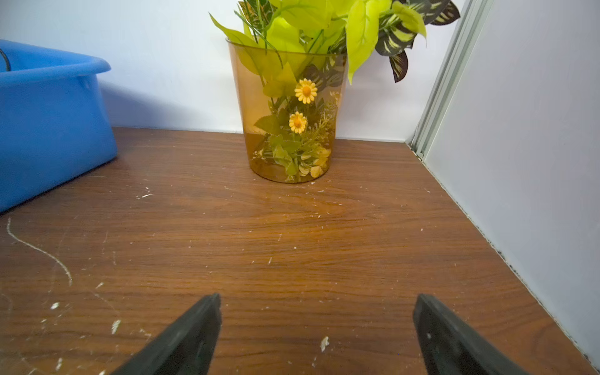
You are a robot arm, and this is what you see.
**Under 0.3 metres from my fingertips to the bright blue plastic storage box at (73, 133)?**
Nope.

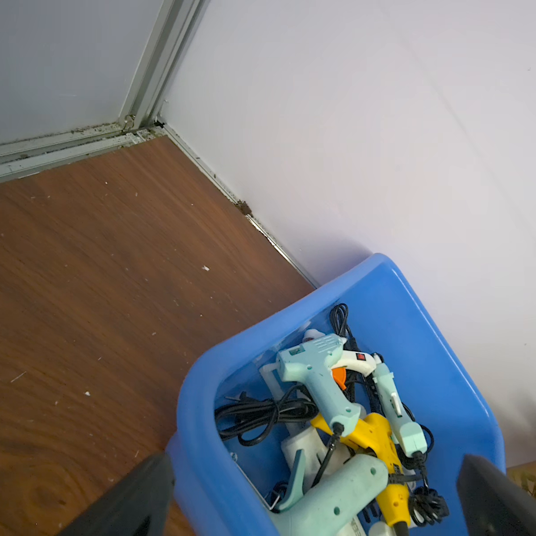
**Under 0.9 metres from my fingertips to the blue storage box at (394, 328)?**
Yep.

